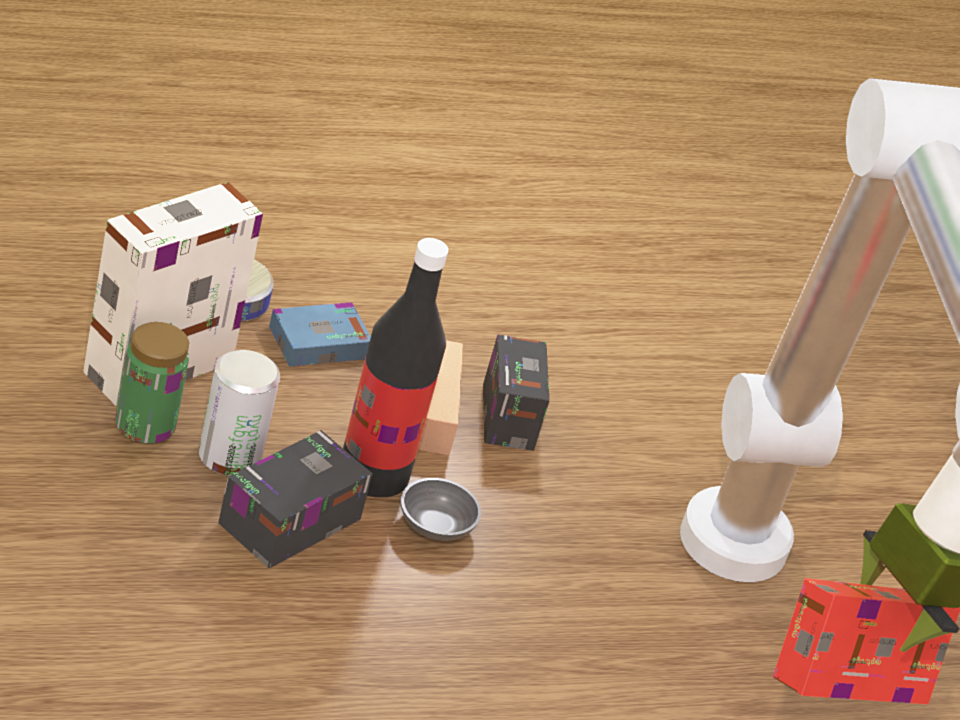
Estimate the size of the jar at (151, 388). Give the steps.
Actual size: about 12.8 cm
Edges: (141, 442), (164, 322)
Apparent size = sqrt((164 - 141)^2 + (442 - 322)^2) = 122 px
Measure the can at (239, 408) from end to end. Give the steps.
Actual size: about 13.3 cm
Edges: (226, 475), (251, 351)
Apparent size = sqrt((251 - 226)^2 + (475 - 351)^2) = 126 px
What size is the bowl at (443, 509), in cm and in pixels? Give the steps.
Actual size: about 8.1 cm
Edges: (402, 509), (480, 509)
Apparent size = 480 - 402 = 78 px
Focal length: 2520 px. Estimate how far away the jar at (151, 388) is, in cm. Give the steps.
Depth = focal length * actual size / apparent size = 2520 * 12.8 / 122 = 264.4 cm
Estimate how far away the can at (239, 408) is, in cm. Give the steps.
Depth = focal length * actual size / apparent size = 2520 * 13.3 / 126 = 266.0 cm
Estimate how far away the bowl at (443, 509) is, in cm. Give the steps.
Depth = focal length * actual size / apparent size = 2520 * 8.1 / 78 = 261.7 cm
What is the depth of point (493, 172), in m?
3.11
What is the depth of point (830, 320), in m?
2.42
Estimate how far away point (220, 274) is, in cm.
260.9
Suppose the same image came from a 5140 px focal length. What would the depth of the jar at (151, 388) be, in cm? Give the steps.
Depth = focal length * actual size / apparent size = 5140 * 12.8 / 122 = 539.3 cm
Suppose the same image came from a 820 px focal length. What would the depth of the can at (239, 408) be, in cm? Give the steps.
Depth = focal length * actual size / apparent size = 820 * 13.3 / 126 = 86.6 cm
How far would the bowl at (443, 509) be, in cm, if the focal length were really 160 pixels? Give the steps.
Depth = focal length * actual size / apparent size = 160 * 8.1 / 78 = 16.6 cm
